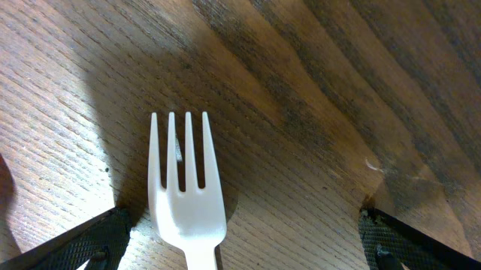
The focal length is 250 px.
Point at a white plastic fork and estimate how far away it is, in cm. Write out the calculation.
Location: (188, 214)
Opposite edges: (148, 195), (220, 186)
Apparent span = √((220 - 148)² + (195 - 186)²) = 73 px
Actual span ≈ 2.7 cm
Depth = focal length · actual span / apparent span = 250 · 2.7 / 73 = 9.2 cm
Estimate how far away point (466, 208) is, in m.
0.095
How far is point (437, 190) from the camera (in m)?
0.091
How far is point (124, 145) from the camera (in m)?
0.082
